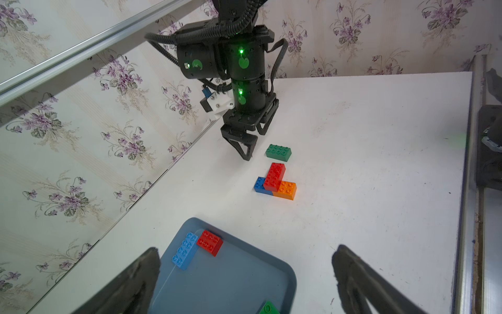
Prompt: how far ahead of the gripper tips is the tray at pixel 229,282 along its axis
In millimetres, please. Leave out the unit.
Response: 131

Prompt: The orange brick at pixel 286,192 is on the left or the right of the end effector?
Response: right

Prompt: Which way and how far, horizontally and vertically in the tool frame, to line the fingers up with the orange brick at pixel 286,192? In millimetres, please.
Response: 85 to the right and 157 down

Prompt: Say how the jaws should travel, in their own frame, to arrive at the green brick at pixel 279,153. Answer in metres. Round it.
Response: 0.09 to the right, 0.12 down and 0.36 forward

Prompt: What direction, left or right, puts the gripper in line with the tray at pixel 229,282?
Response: left

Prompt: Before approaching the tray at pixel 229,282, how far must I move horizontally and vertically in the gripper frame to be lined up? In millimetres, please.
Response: 36 to the left and 262 down

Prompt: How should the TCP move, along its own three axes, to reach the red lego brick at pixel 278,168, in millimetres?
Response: 70 to the right, 126 down and 294 forward

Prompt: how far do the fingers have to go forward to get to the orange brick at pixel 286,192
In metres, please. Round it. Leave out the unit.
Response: 0.25

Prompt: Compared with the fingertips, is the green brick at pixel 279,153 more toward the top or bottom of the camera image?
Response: top

